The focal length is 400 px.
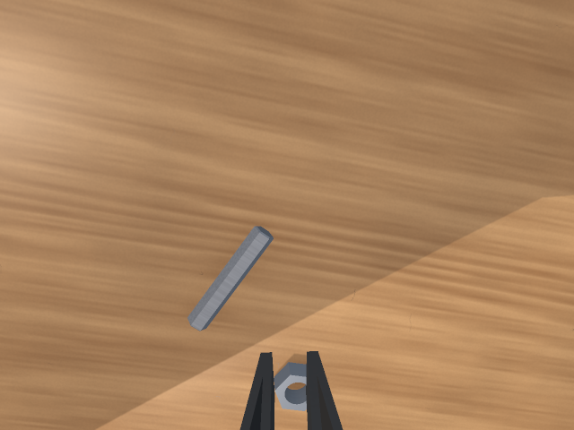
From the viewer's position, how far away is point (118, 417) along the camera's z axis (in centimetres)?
16.7

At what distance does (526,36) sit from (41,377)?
221 mm

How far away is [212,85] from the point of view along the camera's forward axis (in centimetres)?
13.5

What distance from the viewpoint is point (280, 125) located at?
140 mm

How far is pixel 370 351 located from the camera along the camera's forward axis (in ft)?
0.55

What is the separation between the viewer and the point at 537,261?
6.39 inches

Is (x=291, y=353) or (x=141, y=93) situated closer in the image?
(x=141, y=93)

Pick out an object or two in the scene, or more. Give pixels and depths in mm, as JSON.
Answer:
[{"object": "nut", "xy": [291, 395], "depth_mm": 166}]

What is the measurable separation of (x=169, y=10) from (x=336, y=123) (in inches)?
2.58

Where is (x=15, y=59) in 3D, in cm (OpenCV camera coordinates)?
(-8.7, -5.0, 12.8)

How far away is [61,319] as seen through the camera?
6.04 inches

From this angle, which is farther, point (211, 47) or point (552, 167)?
point (552, 167)

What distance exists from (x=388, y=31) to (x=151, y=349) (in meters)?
0.15

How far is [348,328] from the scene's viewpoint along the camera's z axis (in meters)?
0.16

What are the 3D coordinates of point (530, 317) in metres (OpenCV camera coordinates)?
(0.103, 0.043, 0.169)

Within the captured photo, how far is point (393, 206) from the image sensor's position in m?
0.15

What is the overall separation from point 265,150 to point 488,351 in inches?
5.05
